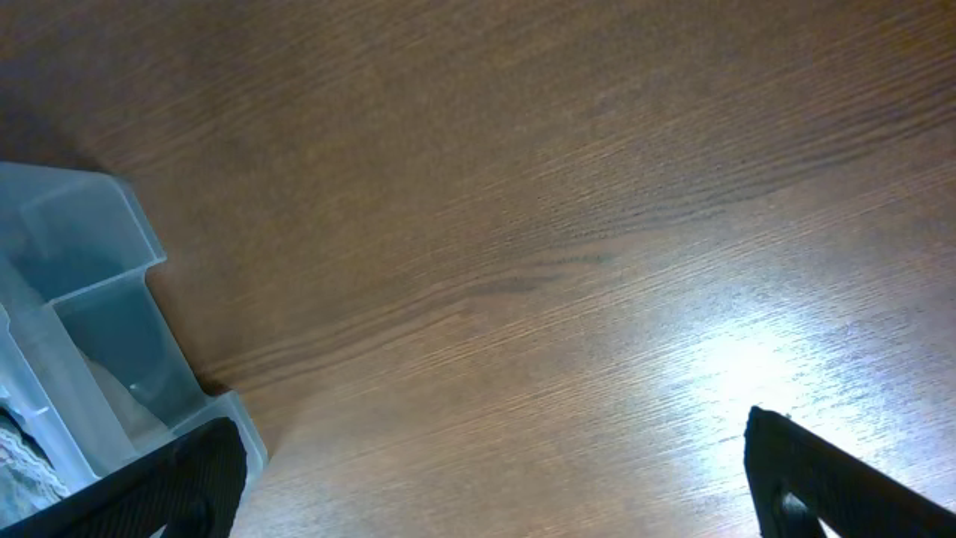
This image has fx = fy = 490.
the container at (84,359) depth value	24 cm
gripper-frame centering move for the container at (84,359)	20 cm left, 7 cm down
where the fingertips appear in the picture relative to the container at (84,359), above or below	below
